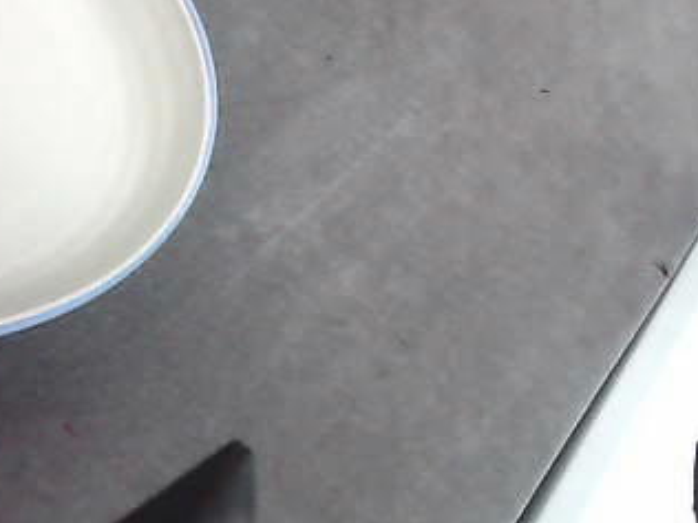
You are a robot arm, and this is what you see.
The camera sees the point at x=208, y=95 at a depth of 353mm.
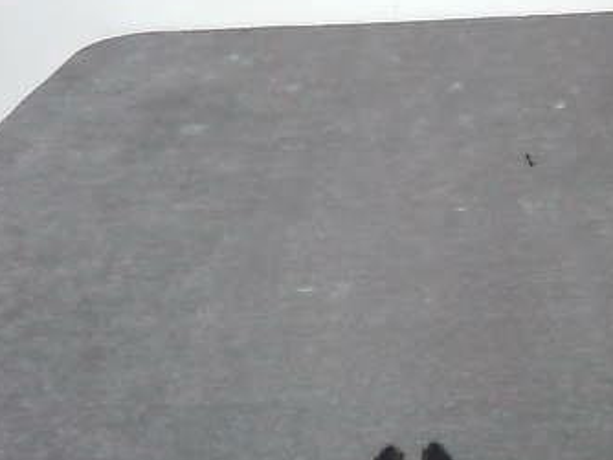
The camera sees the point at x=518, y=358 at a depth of 316mm.
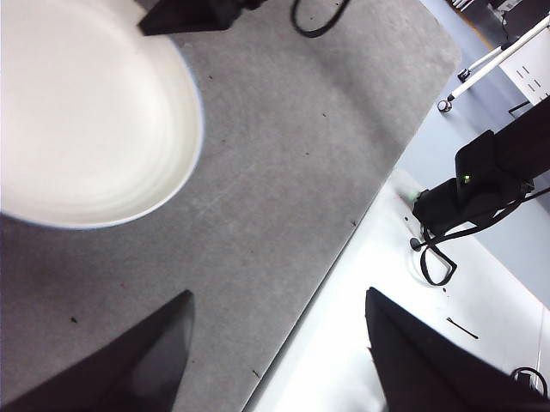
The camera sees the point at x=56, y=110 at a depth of 291mm.
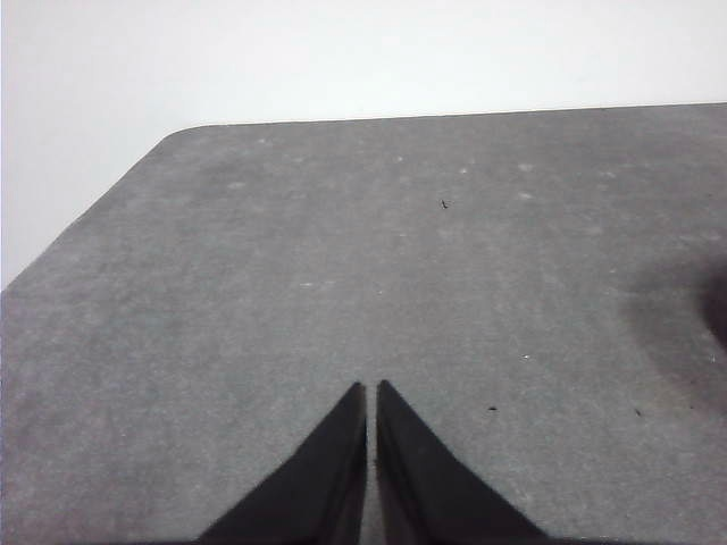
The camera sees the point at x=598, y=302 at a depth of 341mm.
